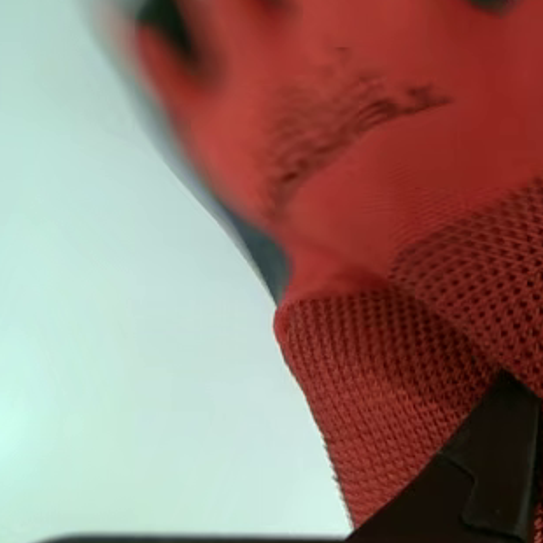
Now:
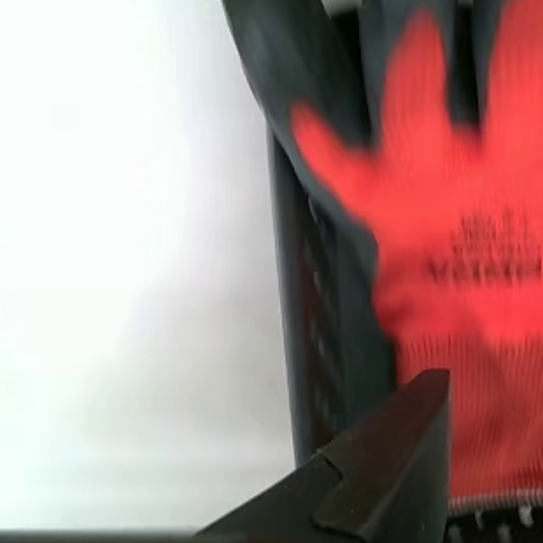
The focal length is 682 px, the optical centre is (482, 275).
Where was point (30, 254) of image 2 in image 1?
out of view
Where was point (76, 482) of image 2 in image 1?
out of view
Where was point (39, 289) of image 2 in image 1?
out of view
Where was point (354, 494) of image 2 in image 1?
on the gripper
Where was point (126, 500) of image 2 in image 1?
out of view
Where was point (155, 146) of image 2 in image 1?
out of view
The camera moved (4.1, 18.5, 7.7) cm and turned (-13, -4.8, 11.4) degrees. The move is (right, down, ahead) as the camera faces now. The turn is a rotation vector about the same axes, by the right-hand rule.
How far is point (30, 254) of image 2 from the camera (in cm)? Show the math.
In image 1: out of view, so can't triangulate
Depth ≈ 23.6 cm
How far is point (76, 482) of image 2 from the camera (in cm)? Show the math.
In image 1: out of view, so can't triangulate
Depth ≈ 25.8 cm
